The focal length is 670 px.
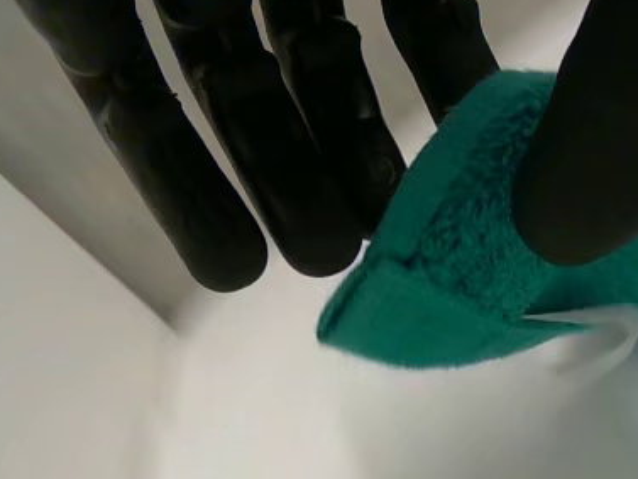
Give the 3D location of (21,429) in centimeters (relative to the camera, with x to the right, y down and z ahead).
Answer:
(-18.2, 11.7, 42.3)

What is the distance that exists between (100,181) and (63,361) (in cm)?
17.1

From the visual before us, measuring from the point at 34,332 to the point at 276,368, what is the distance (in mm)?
176

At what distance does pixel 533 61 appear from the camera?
576mm

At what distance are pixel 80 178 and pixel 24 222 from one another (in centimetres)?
5.9

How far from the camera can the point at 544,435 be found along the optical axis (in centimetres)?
25.2

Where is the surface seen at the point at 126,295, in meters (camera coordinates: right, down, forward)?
(-0.173, 0.052, 0.625)

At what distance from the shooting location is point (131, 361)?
0.564 m

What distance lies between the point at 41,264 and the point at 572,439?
445 mm

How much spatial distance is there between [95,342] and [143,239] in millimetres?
117

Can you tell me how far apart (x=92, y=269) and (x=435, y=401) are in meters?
0.389

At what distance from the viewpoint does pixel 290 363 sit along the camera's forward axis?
456mm

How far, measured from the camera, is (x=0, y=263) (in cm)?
51.2

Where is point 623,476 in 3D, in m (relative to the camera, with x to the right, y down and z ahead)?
(0.104, 0.081, 0.212)

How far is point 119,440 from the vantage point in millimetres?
484

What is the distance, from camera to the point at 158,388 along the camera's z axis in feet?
1.858

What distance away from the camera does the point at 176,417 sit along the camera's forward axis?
51.9 cm

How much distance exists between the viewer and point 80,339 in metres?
0.528
